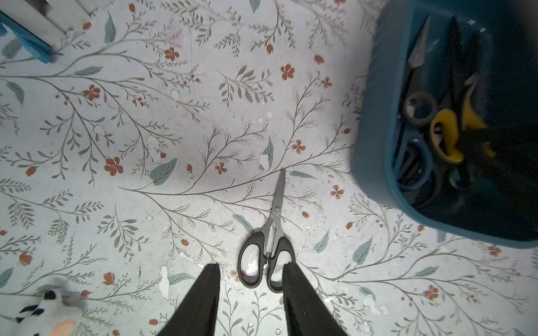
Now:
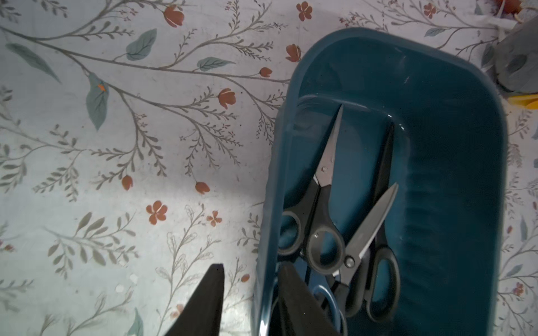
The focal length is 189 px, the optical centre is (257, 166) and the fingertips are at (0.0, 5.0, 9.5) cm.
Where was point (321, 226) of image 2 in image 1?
[415, 92]
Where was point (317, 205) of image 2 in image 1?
[411, 80]
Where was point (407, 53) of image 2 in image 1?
out of view
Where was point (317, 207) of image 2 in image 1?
[410, 82]
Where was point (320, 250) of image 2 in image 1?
[414, 112]
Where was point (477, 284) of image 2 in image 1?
out of view
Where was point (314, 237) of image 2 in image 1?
[409, 104]
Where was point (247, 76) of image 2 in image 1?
out of view
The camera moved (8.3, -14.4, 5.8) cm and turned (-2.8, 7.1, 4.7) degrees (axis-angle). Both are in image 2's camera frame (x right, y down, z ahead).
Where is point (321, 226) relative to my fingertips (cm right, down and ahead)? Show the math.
Match in image 1: (415, 92)
Lens distortion: small
Without the rotation = (415, 92) rotated by (2.8, -7.1, -4.7) degrees = (375, 77)
Disparity in y = 77 - 226 = -149 px
Pixels from centre = 77 - 166 = -89 px
Depth = (focal length * move down - pixels from centre * move ahead) / disparity = (189 * (-14.4) - (-89) * 5.8) / (-149) = (-2721.6 - (-516.2)) / (-149) = -2205.4 / (-149) = 14.8 cm
Right of the camera: about 5.1 cm
Down from the camera: about 4.4 cm
From the fingertips = (right, down, depth) - fingertips = (5.1, 4.4, 14.8) - (0.0, 5.0, 9.5) = (5.1, -0.6, 5.3) cm
Between the fingers? no
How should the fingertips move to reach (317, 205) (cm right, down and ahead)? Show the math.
Match in image 1: (411, 80)
Lens distortion: small
Without the rotation = (411, 80) rotated by (2.8, -7.1, -4.7) degrees = (371, 66)
Disparity in y = 66 - 205 = -139 px
Pixels from centre = 66 - 166 = -100 px
Depth = (focal length * move down - pixels from centre * move ahead) / disparity = (189 * (-14.4) - (-100) * 5.8) / (-139) = (-2721.6 - (-580)) / (-139) = -2141.6 / (-139) = 15.4 cm
Right of the camera: about 5.0 cm
Down from the camera: about 3.0 cm
From the fingertips = (right, down, depth) - fingertips = (5.0, 3.0, 15.4) - (0.0, 5.0, 9.5) = (5.0, -2.0, 5.9) cm
Between the fingers? no
